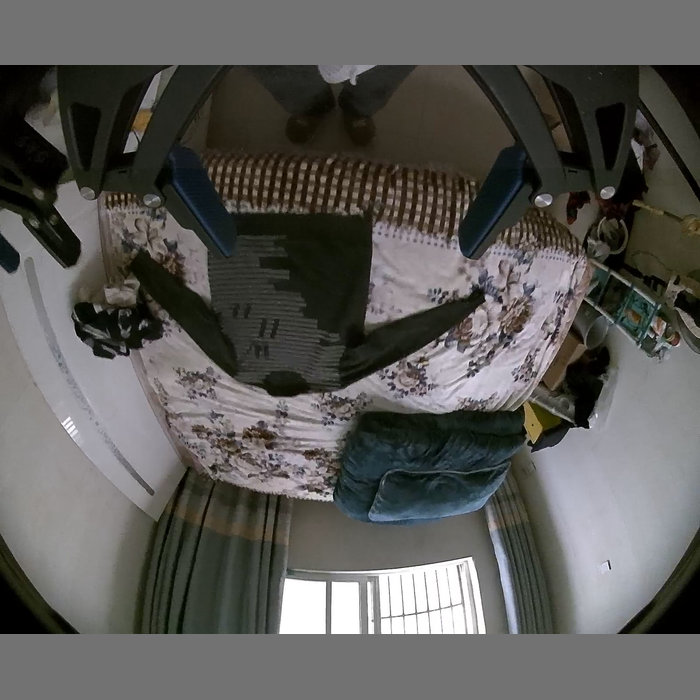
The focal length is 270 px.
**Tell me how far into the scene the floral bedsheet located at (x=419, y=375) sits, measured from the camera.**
1.062 metres

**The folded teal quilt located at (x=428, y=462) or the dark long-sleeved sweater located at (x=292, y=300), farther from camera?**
The folded teal quilt

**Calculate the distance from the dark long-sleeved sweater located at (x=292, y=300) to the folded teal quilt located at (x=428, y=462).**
0.930 metres

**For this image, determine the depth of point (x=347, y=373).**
1.043 metres

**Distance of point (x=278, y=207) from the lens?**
0.729 metres

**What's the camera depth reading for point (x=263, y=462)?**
1.324 metres

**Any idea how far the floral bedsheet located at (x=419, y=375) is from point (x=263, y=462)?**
0.982 metres

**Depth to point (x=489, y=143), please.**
1.017 metres

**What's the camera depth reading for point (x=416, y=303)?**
0.897 metres

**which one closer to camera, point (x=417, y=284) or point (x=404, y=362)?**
Point (x=417, y=284)

